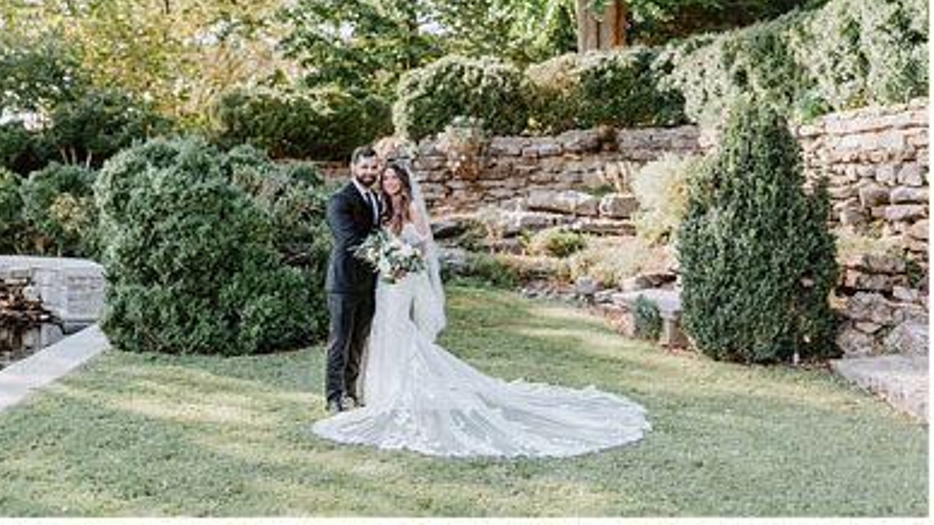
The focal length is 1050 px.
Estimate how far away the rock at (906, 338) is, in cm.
758.2
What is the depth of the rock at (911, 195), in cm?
885.9
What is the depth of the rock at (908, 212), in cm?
885.5
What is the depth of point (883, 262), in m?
8.203
